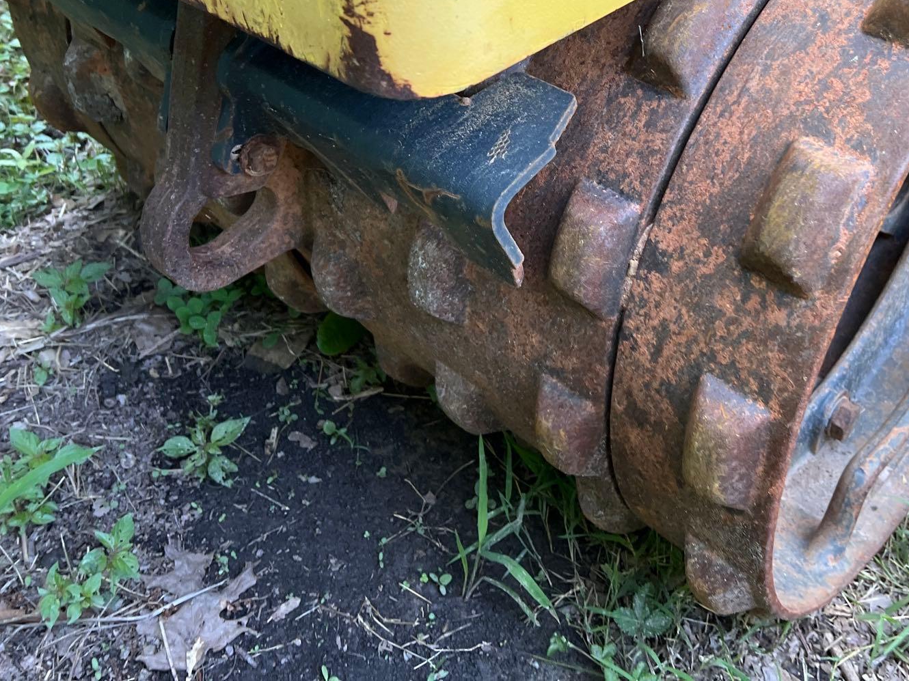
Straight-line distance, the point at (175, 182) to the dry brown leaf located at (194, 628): 36 centimetres.
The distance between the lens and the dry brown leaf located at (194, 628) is 105 centimetres.
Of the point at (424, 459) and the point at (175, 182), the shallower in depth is the point at (175, 182).
